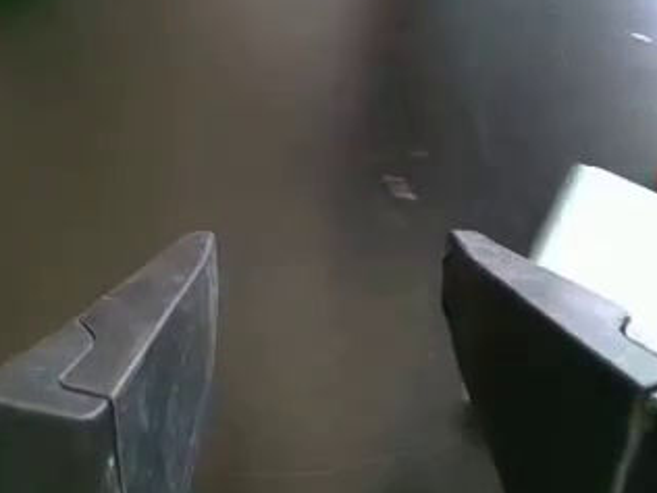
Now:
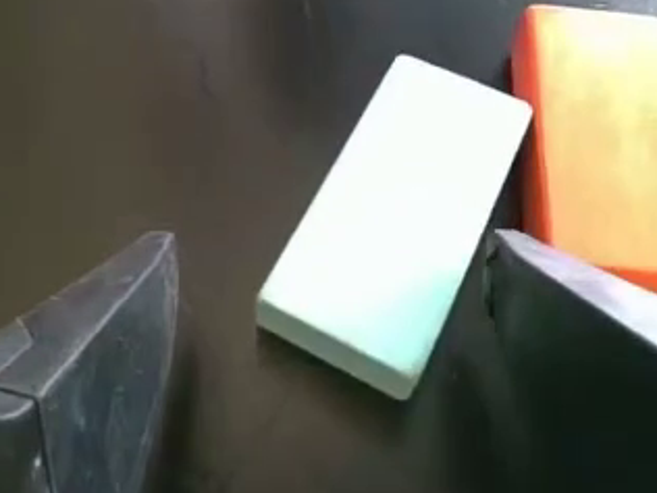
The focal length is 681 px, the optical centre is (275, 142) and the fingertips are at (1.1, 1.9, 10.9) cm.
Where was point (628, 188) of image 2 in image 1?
out of view
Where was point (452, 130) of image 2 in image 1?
[640, 236]
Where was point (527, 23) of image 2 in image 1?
out of view
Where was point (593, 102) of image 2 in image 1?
out of view
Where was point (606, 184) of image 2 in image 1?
out of view
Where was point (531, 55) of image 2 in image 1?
out of view
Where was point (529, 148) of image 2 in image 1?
out of view
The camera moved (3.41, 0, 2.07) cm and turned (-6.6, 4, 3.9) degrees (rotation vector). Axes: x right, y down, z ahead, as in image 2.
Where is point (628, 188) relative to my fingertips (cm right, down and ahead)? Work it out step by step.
Same point in image 1: out of view, so can't triangulate
Depth by eye: about 12.2 cm
Right of the camera = (x - centre x) * depth / focal length = (628 - 275) * 12.2 / 681 = 6.3 cm
Down from the camera = (y - centre y) * depth / focal length = (188 - 142) * 12.2 / 681 = 0.8 cm
Offset = (right, down, depth) - fingertips = (6.3, 0.8, 12.2) - (1.1, 1.9, 10.9) = (5.2, -1.1, 1.3) cm
Between the fingers? no
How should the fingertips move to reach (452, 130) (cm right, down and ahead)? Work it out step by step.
Same point in image 1: (640, 236)
Lens distortion: small
Without the rotation = (640, 236) rotated by (6.6, -4, -3.9) degrees = (581, 133)
Parallax in x = 581 - 452 = 129 px
Pixels from centre = 581 - 275 = 306 px
Depth = (focal length * move right - pixels from centre * move ahead) / parallax = (681 * 3.41 - 306 * 2.07) / 129 = (2322.21 - 633.42) / 129 = 1688.79 / 129 = 13.1 cm
Right of the camera = (x - centre x) * depth / focal length = (452 - 275) * 13.1 / 681 = 3.4 cm
Down from the camera = (y - centre y) * depth / focal length = (130 - 142) * 13.1 / 681 = -0.2 cm
Offset = (right, down, depth) - fingertips = (3.4, -0.2, 13.1) - (1.1, 1.9, 10.9) = (2.3, -2.1, 2.2) cm
Between the fingers? no
